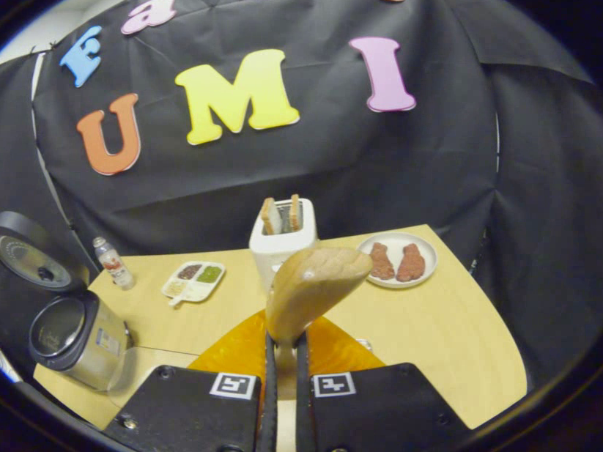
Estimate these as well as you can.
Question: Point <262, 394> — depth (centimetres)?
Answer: It's roughly 6 centimetres from the lens.

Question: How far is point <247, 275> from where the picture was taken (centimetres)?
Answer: Somewhere near 59 centimetres.

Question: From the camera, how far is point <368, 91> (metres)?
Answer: Approximately 0.60 metres.

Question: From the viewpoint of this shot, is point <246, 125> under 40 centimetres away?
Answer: no

